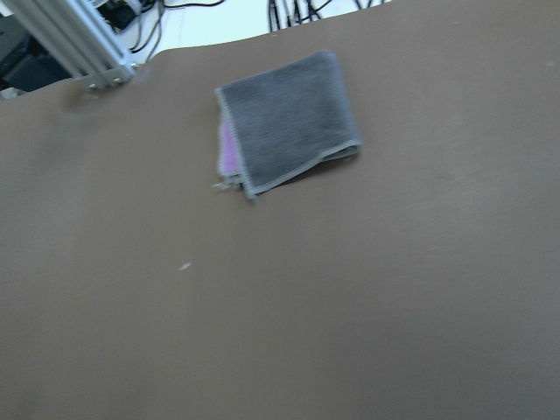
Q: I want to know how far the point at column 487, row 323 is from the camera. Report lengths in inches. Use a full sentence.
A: From where the picture was taken, the point at column 487, row 323 is about 10.7 in away.
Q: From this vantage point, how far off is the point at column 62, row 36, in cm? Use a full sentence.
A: Measured from the camera, the point at column 62, row 36 is 41.6 cm away.
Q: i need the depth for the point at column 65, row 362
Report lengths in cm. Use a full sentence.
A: The camera is separated from the point at column 65, row 362 by 34.5 cm.
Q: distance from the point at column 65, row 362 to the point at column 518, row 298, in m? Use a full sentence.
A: Going straight from the point at column 65, row 362 to the point at column 518, row 298 covers 0.359 m.
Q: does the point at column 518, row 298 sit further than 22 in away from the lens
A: no
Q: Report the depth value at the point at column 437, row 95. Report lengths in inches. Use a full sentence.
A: The camera is separated from the point at column 437, row 95 by 14.1 in.
